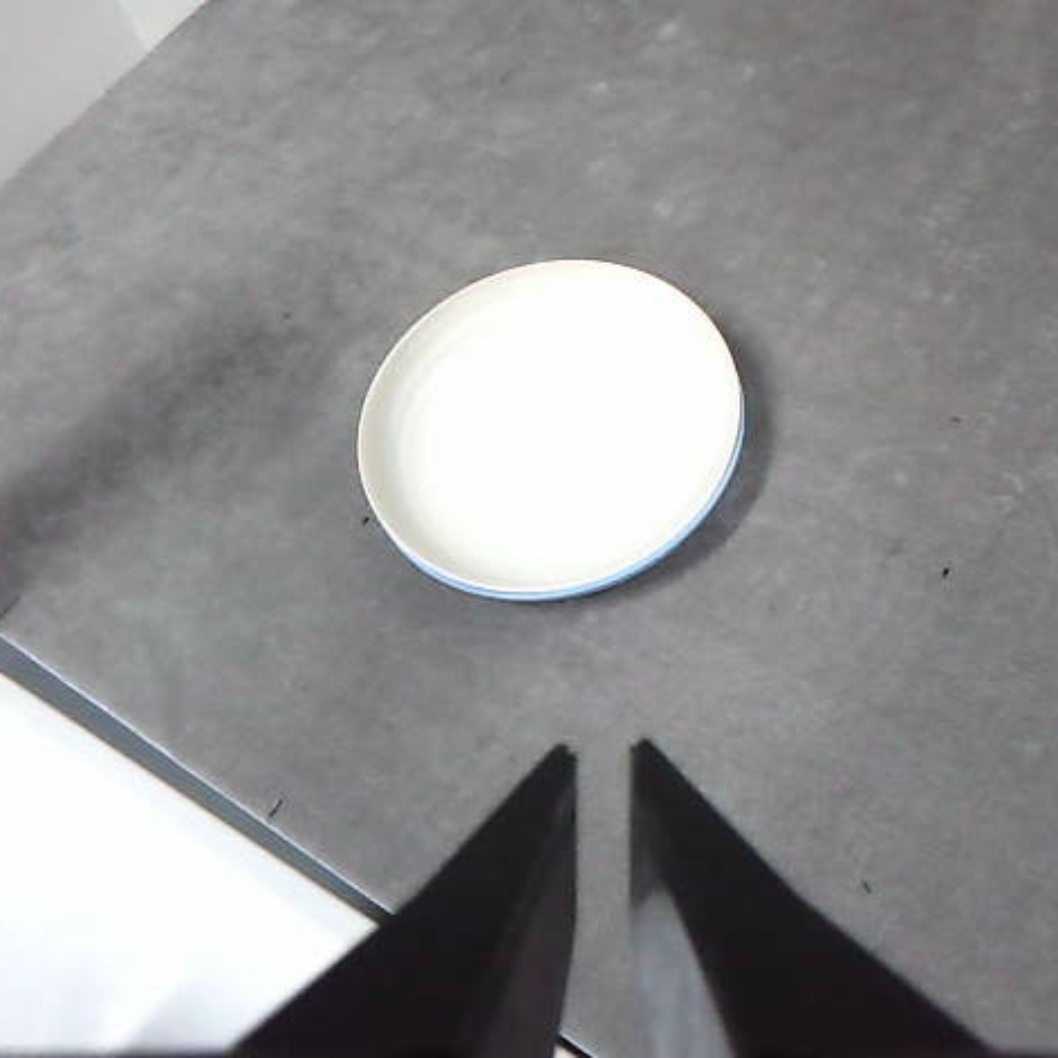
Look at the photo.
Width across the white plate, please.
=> 0.209m
